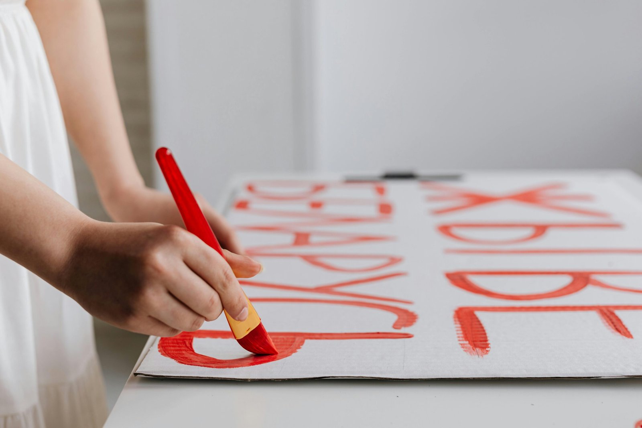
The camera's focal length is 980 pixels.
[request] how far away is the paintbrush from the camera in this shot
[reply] 84 cm
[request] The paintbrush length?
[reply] 20 cm
